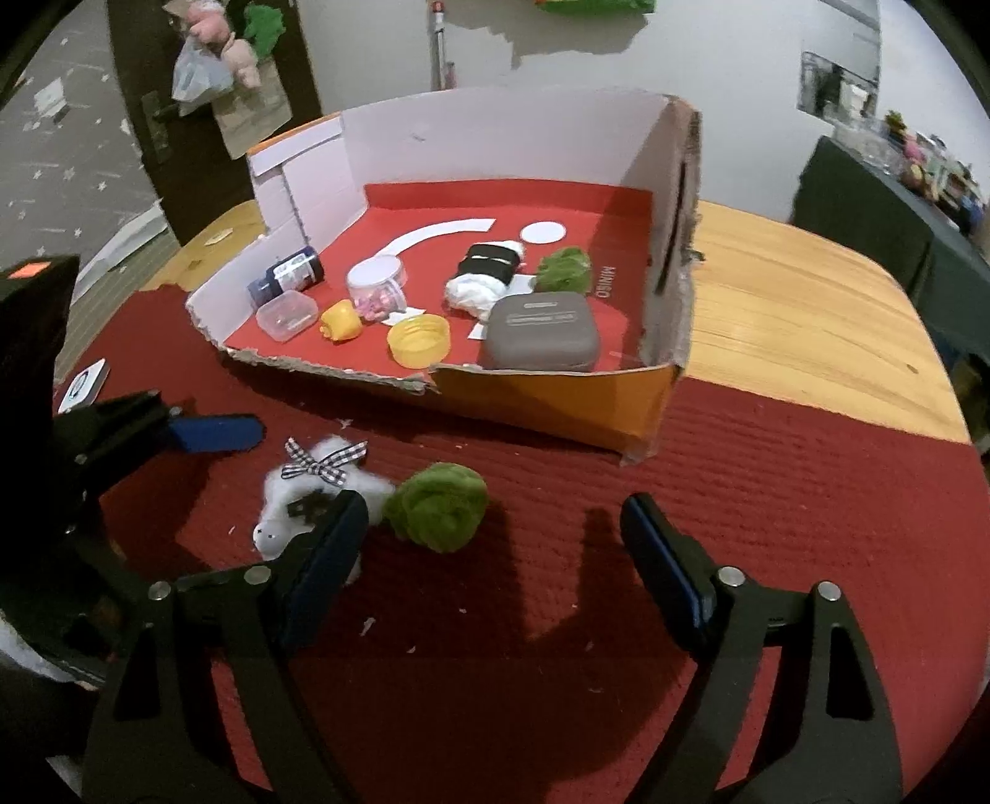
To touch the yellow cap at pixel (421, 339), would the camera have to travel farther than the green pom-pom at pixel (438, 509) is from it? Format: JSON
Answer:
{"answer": "yes"}
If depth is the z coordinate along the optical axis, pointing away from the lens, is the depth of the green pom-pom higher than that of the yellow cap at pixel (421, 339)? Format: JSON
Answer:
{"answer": "no"}
